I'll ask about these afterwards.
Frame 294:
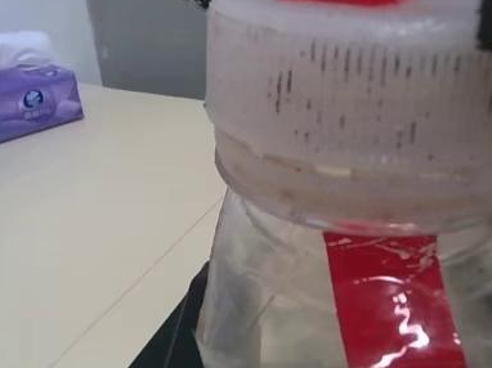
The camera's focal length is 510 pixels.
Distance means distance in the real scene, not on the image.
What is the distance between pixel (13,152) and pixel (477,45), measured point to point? Around 24.5 inches
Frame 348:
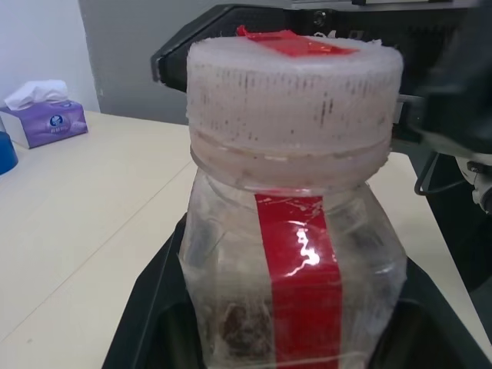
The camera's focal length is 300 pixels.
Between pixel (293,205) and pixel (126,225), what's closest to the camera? Pixel (293,205)
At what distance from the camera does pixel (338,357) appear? Around 2.4 inches
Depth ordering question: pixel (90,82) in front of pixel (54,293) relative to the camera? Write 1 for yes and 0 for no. 0
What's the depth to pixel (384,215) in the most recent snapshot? Around 2.7 inches
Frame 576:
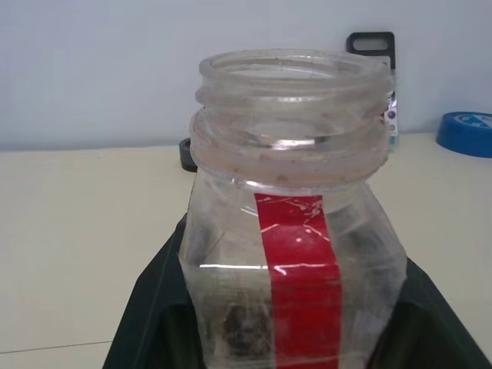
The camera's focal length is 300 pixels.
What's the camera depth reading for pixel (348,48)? Around 20.8 inches
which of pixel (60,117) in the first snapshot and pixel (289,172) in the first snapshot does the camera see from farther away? Pixel (60,117) in the first snapshot
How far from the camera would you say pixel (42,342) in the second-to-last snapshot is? Around 9.5 inches
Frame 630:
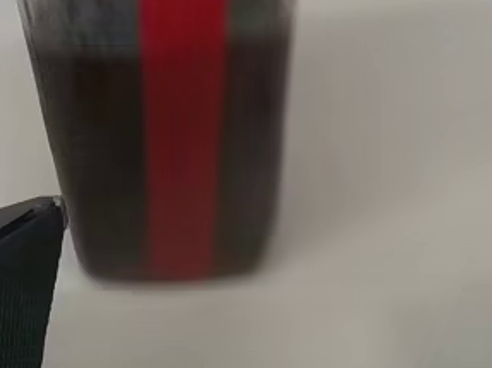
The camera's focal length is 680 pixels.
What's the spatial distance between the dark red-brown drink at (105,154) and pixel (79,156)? Around 0.2 inches
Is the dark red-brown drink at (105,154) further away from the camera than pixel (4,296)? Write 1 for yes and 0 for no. 1
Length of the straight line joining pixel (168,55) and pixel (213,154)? Around 0.9 inches
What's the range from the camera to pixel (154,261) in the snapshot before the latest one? Around 2.8 inches
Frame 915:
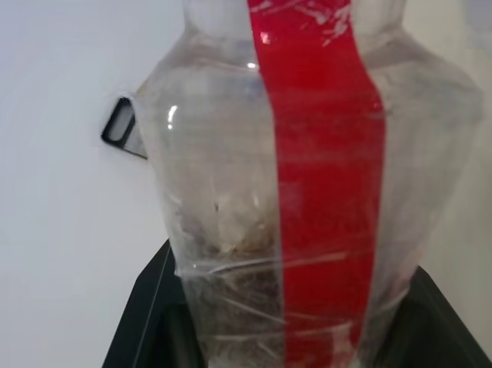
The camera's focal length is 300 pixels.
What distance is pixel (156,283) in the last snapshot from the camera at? Around 2.8 inches
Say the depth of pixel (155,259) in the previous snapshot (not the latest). Around 5.2 inches
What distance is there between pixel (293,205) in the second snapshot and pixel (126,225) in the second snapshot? Around 13.9 inches
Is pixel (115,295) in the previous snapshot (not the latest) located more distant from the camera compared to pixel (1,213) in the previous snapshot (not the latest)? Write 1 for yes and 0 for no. 1
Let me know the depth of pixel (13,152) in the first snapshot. Around 23.9 inches
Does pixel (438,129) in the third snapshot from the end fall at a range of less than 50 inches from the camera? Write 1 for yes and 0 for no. 1
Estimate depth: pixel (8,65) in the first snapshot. Around 25.1 inches
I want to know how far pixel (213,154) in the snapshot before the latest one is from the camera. Around 4.6 inches
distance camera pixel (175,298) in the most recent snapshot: Around 2.6 inches
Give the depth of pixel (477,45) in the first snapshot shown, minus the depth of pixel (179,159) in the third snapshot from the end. -16.9 inches
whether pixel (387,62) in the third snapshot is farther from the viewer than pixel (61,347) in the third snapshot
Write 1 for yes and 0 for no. 1
